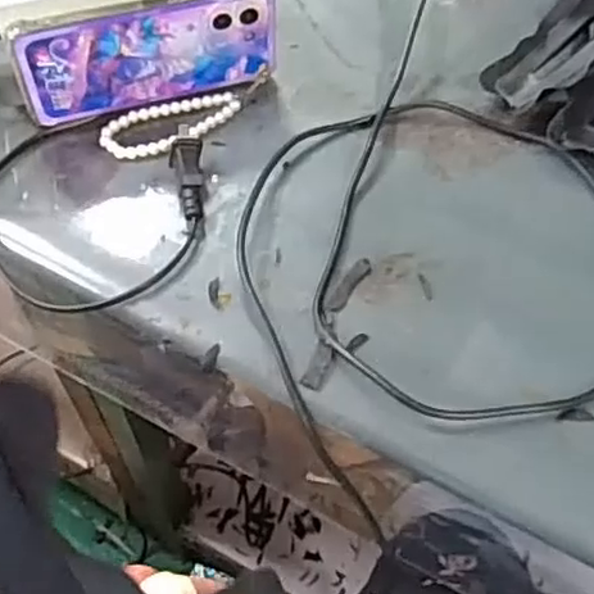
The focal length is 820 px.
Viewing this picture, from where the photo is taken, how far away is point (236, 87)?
56.5cm

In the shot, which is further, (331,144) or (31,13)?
(331,144)

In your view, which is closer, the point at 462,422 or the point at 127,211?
the point at 462,422

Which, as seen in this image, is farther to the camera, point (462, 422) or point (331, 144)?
point (331, 144)

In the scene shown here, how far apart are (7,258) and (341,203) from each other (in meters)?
0.210

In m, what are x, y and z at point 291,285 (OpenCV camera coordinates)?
(-0.003, -0.007, 0.482)

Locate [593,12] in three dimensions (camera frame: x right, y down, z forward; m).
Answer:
(0.199, -0.192, 0.553)

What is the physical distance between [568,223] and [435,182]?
0.086 metres

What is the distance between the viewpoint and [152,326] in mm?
472

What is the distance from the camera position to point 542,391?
442 mm

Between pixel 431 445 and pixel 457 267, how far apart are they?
0.117 m

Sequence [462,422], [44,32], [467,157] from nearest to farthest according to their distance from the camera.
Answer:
[462,422] < [44,32] < [467,157]

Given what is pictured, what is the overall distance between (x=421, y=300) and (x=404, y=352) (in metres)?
0.037

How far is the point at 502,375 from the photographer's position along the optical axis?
0.449 m

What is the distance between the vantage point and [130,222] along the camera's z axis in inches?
20.34

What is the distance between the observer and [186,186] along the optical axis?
1.660 ft

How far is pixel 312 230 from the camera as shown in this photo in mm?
504

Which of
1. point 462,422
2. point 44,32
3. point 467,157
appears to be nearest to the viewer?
point 462,422

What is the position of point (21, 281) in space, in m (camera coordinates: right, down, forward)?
(-0.168, -0.009, 0.496)

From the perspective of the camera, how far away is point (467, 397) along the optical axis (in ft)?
1.449

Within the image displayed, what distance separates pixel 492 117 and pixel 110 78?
0.850 ft

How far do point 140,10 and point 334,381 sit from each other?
10.10 inches

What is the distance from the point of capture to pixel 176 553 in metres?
1.174
